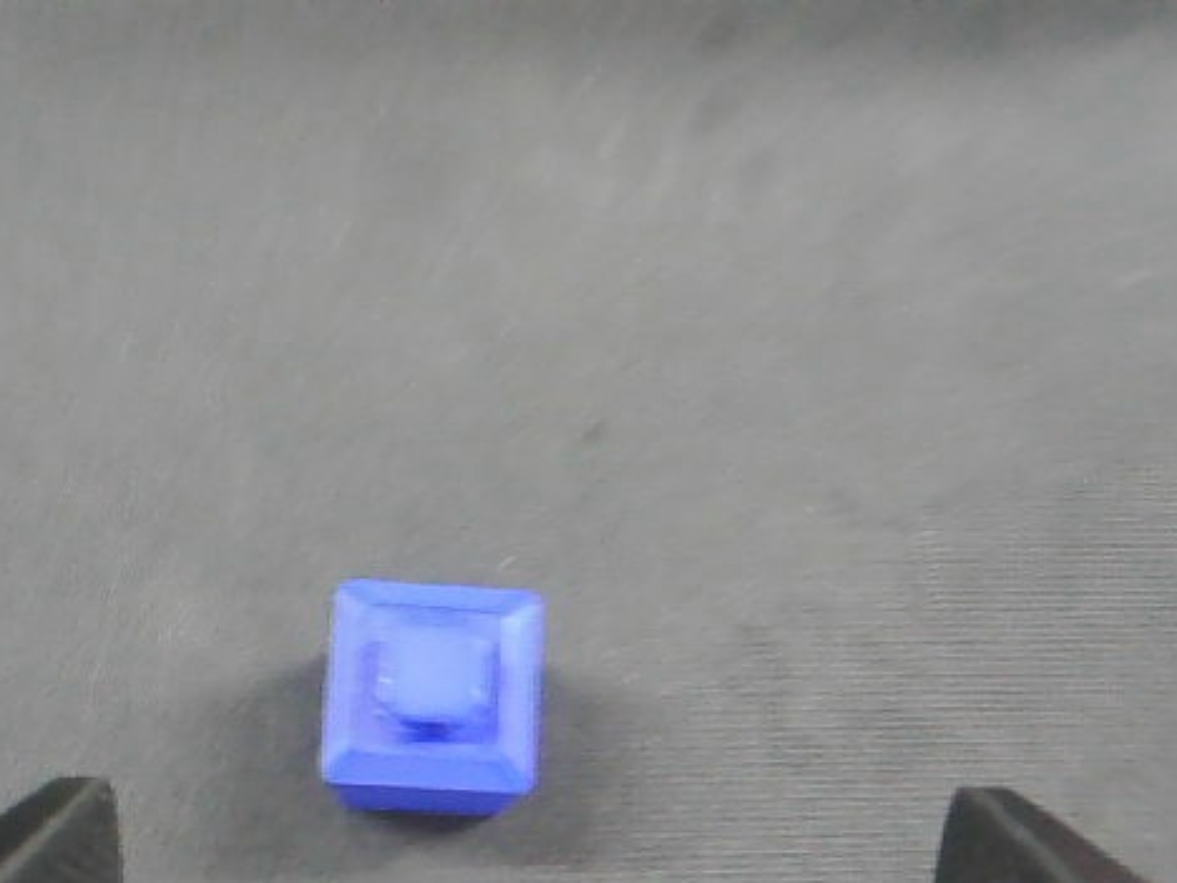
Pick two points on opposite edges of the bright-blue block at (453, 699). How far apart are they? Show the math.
Physical span ≈ 4.9 cm
Edges: (325, 692), (538, 704)
Apparent span = √((538 − 325)² + (704 − 692)²) = 213 px
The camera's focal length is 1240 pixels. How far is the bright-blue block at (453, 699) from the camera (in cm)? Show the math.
Depth = focal length × physical span / apparent span = 1240 × 4.9 / 213 = 28.5 cm
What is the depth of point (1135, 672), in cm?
37.9
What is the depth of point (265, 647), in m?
0.357
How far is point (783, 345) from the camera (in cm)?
39.8
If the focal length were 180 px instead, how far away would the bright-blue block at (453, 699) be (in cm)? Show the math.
Depth = focal length × physical span / apparent span = 180 × 4.9 / 213 = 4.1 cm
